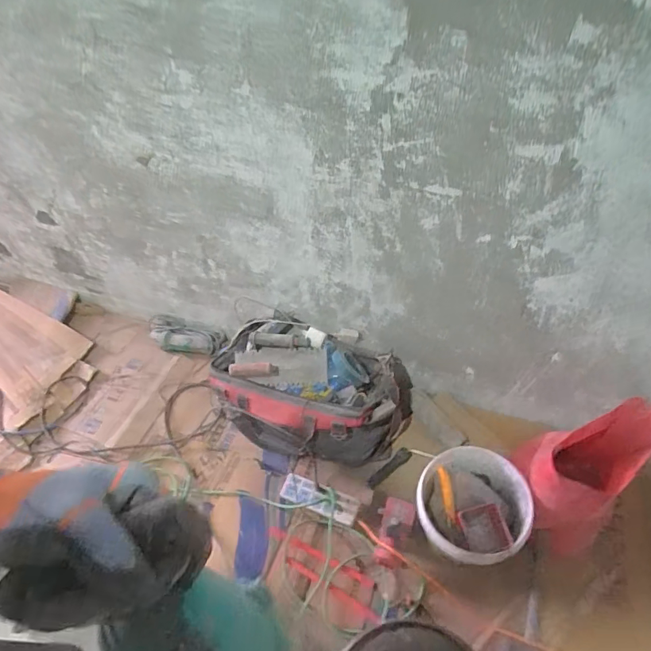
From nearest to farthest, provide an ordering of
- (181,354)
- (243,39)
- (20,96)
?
(243,39) → (20,96) → (181,354)

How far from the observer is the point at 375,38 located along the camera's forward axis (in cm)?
77.1

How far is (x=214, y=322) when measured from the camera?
160.7cm

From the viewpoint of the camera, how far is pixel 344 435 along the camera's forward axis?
123.4 cm

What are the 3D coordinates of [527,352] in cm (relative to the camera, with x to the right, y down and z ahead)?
(52.9, 7.0, 118.3)

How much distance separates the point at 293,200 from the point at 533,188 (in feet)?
1.773

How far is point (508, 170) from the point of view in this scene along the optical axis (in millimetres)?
849

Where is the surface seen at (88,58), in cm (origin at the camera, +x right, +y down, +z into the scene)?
(-51.8, -58.3, 98.9)

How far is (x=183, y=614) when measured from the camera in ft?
0.971

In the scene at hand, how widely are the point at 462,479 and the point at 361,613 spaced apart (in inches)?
15.78

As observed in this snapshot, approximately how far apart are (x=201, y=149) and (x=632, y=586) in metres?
1.474

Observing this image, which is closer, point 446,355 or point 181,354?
point 446,355

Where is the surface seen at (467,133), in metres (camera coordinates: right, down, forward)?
(0.257, -0.348, 0.822)

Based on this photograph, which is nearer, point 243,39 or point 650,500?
point 243,39

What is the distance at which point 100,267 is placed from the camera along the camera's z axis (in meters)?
1.581

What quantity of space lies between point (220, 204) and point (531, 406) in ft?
3.440

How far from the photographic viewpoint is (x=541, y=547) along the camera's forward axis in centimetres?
108.3

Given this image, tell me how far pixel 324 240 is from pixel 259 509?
2.536 feet

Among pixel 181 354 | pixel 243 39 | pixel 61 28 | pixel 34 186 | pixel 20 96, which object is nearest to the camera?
pixel 243 39

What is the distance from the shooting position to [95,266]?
1.592 metres

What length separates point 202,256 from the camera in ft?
4.569

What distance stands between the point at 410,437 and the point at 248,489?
500 mm

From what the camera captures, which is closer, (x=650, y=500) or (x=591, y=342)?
(x=591, y=342)
